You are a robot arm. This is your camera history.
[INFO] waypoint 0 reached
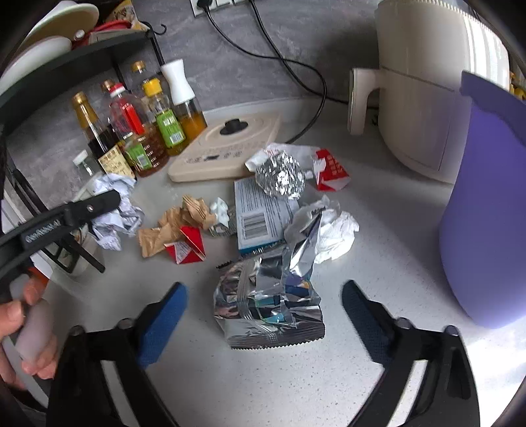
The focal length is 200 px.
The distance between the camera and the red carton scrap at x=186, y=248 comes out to 8 inches.
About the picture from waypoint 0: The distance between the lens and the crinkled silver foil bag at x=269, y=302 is 4 inches.
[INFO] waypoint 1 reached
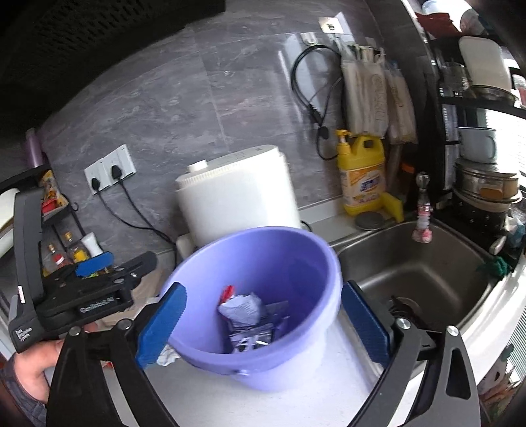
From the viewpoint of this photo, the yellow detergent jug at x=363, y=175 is 18 inches away.
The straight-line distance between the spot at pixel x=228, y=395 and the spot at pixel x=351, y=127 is 24 inches.
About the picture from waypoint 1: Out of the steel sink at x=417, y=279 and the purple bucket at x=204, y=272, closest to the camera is the purple bucket.
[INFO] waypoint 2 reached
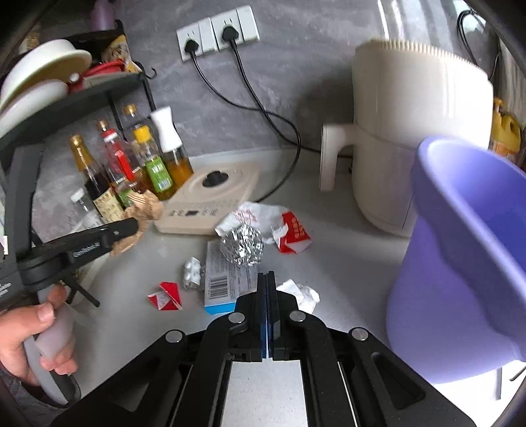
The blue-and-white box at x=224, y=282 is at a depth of 9 inches.
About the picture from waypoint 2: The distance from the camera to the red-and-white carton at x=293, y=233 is 10 inches.
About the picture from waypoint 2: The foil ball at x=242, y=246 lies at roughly 8 inches from the camera.
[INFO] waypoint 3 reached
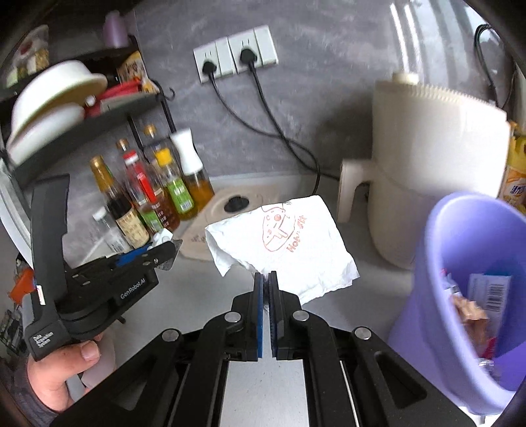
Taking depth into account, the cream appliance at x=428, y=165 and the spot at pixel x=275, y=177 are 14 inches apart.
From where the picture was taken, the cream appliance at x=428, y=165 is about 6 inches away.
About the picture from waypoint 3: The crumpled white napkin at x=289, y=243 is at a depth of 6 inches.
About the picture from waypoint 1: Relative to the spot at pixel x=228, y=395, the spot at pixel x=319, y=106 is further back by 10 inches.
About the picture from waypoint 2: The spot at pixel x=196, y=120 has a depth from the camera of 16 inches.
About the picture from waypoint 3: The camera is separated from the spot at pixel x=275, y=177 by 18 inches.
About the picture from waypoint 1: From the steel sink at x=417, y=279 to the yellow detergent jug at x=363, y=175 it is 13 inches.
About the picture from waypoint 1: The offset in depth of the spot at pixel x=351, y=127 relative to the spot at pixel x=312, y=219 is -5 inches.
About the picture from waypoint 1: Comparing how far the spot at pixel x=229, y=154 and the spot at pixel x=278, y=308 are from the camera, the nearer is the spot at pixel x=278, y=308.
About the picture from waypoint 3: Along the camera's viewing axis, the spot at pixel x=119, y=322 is 11 inches out.
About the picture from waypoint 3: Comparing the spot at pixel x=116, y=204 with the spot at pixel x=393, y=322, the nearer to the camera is the spot at pixel x=393, y=322.
